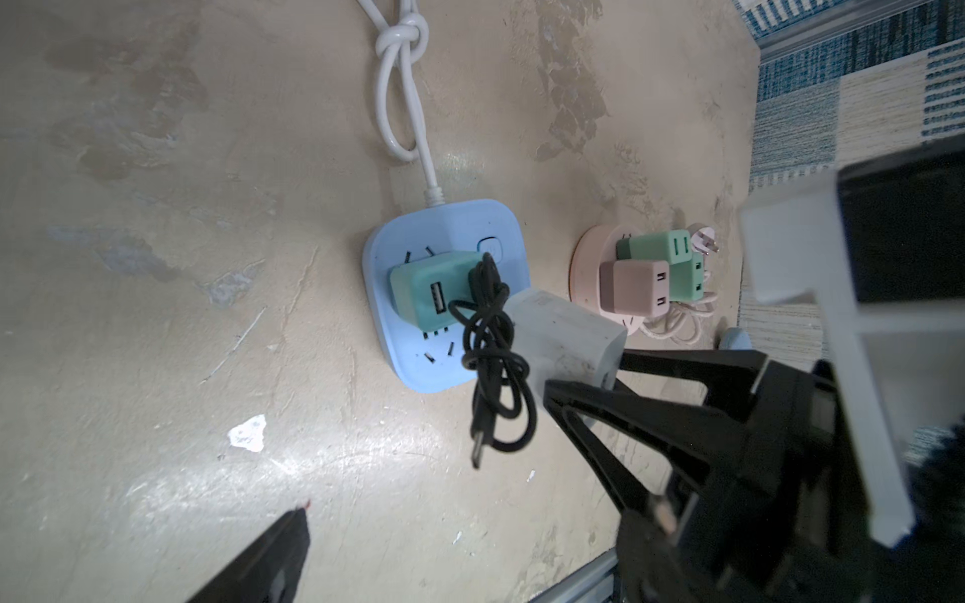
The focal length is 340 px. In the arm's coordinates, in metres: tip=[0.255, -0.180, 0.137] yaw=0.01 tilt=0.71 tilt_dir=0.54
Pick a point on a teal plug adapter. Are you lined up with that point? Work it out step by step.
Teal plug adapter: pixel (685, 271)
Spot straight below the gripper: (338, 363)
Offset right in the picture ≈ 0.301 m
Offset up in the picture ≈ 0.039 m
Picture right, in the arm's axes = (cos(yaw), sin(yaw)) = (cos(0.01), sin(0.01)) = (1.000, 0.010)
Picture up, in the arm's axes = (-sin(yaw), cos(yaw)) = (-0.010, 1.000)
Move = offset right × picture right + offset up × picture up = 0.301 × (1.000, 0.010) + 0.039 × (-0.010, 1.000) = (0.301, 0.042) m
Target = tip + move = (0.255, -0.180) + (0.301, 0.042) = (0.556, -0.138) m
Distance to move = √(0.301² + 0.042²) = 0.304 m
Lined up (within 0.02 m)? 0.304 ≥ 0.02, so no
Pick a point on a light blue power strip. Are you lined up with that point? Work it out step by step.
Light blue power strip: pixel (477, 224)
Spot straight below the gripper: (338, 363)
Offset right in the picture ≈ 0.084 m
Offset up in the picture ≈ 0.075 m
Picture right, in the arm's axes = (cos(yaw), sin(yaw)) = (cos(0.01), sin(0.01)) = (1.000, 0.010)
Picture up, in the arm's axes = (-sin(yaw), cos(yaw)) = (-0.010, 1.000)
Move = offset right × picture right + offset up × picture up = 0.084 × (1.000, 0.010) + 0.075 × (-0.010, 1.000) = (0.083, 0.076) m
Target = tip + move = (0.255, -0.180) + (0.083, 0.076) = (0.338, -0.104) m
Distance to move = √(0.083² + 0.076²) = 0.113 m
Lined up (within 0.02 m)? 0.113 ≥ 0.02, so no
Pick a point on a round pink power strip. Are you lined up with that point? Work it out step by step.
Round pink power strip: pixel (594, 252)
Spot straight below the gripper: (338, 363)
Offset right in the picture ≈ 0.230 m
Offset up in the picture ≈ 0.056 m
Picture right, in the arm's axes = (cos(yaw), sin(yaw)) = (cos(0.01), sin(0.01)) = (1.000, 0.010)
Picture up, in the arm's axes = (-sin(yaw), cos(yaw)) = (-0.010, 1.000)
Move = offset right × picture right + offset up × picture up = 0.230 × (1.000, 0.010) + 0.056 × (-0.010, 1.000) = (0.229, 0.058) m
Target = tip + move = (0.255, -0.180) + (0.229, 0.058) = (0.484, -0.122) m
Distance to move = √(0.229² + 0.058²) = 0.236 m
Lined up (within 0.02 m)? 0.236 ≥ 0.02, so no
